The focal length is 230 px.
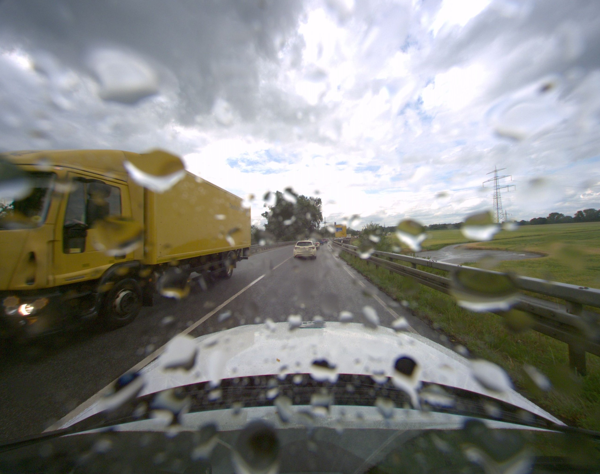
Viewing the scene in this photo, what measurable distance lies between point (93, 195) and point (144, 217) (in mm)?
935

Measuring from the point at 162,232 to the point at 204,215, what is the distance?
5.31 ft

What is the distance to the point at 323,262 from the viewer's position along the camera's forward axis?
15.0 metres

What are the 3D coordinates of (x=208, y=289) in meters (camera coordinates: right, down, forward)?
(-2.69, 1.54, 6.74)

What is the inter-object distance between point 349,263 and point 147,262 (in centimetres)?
1087

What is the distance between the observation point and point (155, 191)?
16.7 ft

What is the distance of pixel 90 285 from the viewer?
384cm

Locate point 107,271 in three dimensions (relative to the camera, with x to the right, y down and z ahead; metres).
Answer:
(-3.25, 0.57, 3.89)

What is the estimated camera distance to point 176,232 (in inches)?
217

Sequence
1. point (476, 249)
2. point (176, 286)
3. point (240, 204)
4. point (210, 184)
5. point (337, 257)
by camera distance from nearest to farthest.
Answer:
point (176, 286) → point (210, 184) → point (240, 204) → point (337, 257) → point (476, 249)

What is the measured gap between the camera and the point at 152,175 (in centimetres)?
506

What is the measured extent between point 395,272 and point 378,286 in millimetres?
675

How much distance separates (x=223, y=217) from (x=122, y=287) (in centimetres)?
431

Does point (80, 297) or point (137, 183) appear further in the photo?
point (137, 183)

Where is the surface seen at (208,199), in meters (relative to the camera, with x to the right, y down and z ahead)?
(-2.78, -1.11, 6.93)

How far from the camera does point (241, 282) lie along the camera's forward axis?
809 centimetres

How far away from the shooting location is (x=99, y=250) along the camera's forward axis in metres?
3.87

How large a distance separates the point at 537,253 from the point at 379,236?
4994 cm

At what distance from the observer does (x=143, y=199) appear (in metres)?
5.22

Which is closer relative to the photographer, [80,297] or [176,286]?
[80,297]

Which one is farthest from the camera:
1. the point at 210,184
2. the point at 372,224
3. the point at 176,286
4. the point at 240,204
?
the point at 372,224

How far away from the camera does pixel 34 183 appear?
14.0 ft

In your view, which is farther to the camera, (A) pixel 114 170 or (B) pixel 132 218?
(B) pixel 132 218
